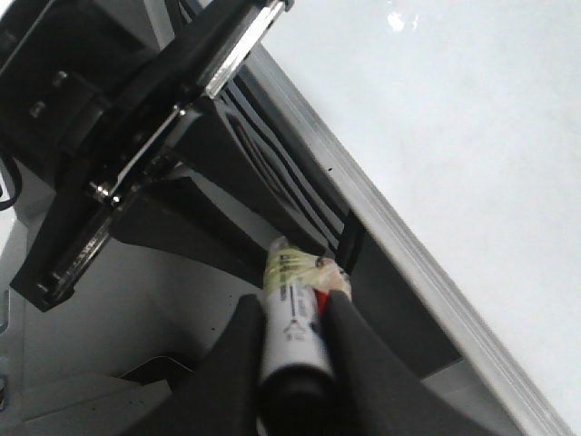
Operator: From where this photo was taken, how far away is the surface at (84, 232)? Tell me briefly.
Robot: Roughly 18.4 cm.
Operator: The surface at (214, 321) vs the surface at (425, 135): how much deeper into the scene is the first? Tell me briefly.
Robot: The gap is 89.1 cm.
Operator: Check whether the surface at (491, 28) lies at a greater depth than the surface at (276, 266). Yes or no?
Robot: Yes
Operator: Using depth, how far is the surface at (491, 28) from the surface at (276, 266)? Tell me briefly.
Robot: Straight line: 16.9 cm.
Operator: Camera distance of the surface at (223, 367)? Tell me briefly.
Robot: About 7.8 cm.
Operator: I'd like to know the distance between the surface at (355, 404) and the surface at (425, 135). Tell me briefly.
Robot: Around 19.9 cm, point to point.
